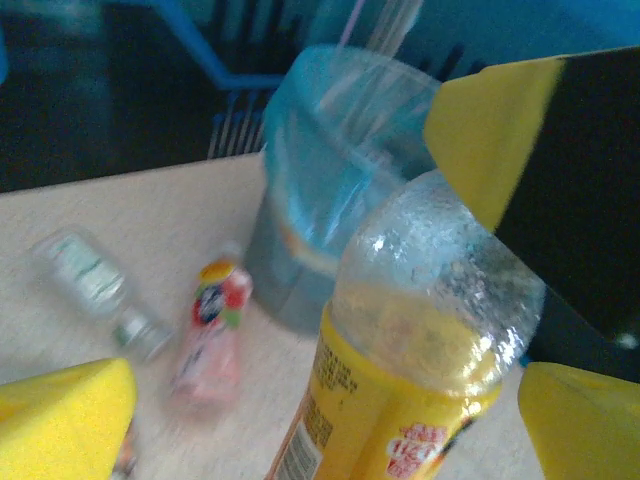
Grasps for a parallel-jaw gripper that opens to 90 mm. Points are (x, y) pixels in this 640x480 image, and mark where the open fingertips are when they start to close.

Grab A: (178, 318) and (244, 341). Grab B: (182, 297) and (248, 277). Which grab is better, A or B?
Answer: A

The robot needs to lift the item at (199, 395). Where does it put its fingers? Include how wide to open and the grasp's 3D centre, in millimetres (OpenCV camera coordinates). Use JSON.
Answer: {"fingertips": [[178, 309], [249, 323]], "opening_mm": 81, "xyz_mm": [-120, 88, 444]}

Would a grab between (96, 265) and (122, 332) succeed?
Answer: No

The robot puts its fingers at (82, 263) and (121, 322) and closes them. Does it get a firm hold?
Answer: No

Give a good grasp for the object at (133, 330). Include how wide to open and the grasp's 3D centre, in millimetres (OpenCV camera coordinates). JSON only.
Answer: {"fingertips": [[71, 322], [127, 265]], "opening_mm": 86, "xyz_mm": [-234, 56, 415]}

